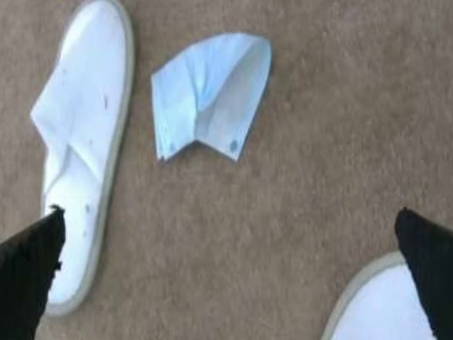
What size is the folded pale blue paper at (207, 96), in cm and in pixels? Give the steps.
Actual size ≈ 10.8 cm
Edge pixels: (151, 95), (261, 97)
Size in the image = √((261 - 151)² + (97 - 95)²) = 110 px
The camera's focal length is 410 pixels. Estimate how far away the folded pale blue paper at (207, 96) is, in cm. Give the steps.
Depth = focal length · actual size / size in the image = 410 · 10.8 / 110 = 40.3 cm
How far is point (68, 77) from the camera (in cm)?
42.6
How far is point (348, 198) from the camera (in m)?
0.31
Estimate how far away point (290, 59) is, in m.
0.36
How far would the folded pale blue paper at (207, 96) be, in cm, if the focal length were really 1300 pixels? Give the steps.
Depth = focal length · actual size / size in the image = 1300 · 10.8 / 110 = 127.6 cm
